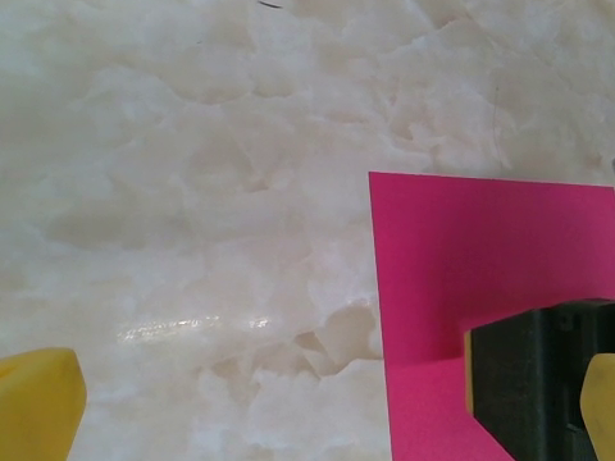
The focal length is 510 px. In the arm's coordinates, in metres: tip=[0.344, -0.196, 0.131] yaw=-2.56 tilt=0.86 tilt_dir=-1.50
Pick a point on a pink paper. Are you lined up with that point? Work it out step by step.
Pink paper: pixel (473, 252)
Going straight down, the gripper lands at: (181, 350)
Offset right in the picture ~ 0.147 m
Offset up in the picture ~ 0.048 m
Picture right, in the arm's axes = (cos(yaw), sin(yaw)) = (cos(-2.56), sin(-2.56)) = (-0.836, -0.549)
Picture up, in the arm's axes = (-sin(yaw), cos(yaw)) = (0.549, -0.836)
Move = offset right * picture right + offset up * picture up = 0.147 * (-0.836, -0.549) + 0.048 * (0.549, -0.836) = (-0.097, -0.121) m
Goal = tip + move = (0.344, -0.196) + (-0.097, -0.121) = (0.247, -0.317) m
Distance to move = sqrt((-0.097)**2 + (-0.121)**2) = 0.155 m
Lined up (within 0.02 m)? 0.155 >= 0.02, so no
